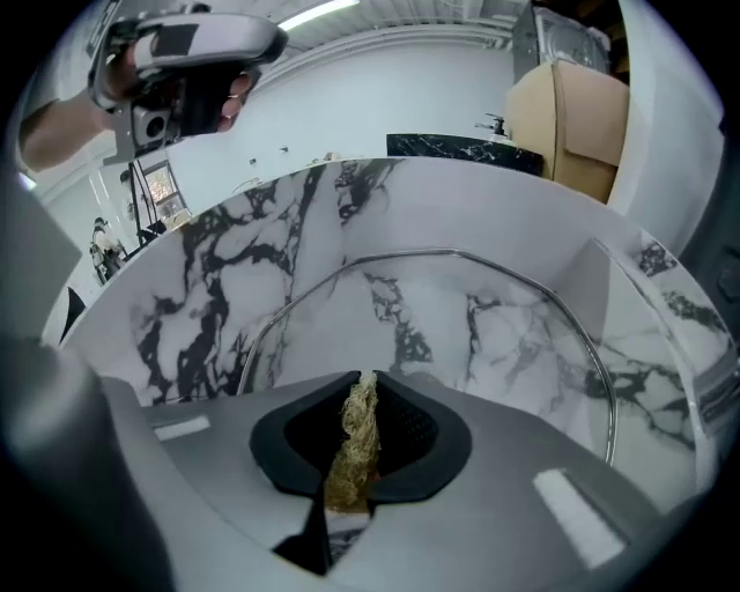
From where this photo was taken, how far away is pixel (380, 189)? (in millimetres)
179 mm.
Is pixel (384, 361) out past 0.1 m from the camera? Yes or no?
Yes.
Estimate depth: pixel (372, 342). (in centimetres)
19.2 cm.
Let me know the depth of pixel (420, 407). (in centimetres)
6.5 cm.
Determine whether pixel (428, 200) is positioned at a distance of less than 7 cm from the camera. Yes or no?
No.
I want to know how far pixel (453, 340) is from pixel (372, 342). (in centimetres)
9.5 cm.
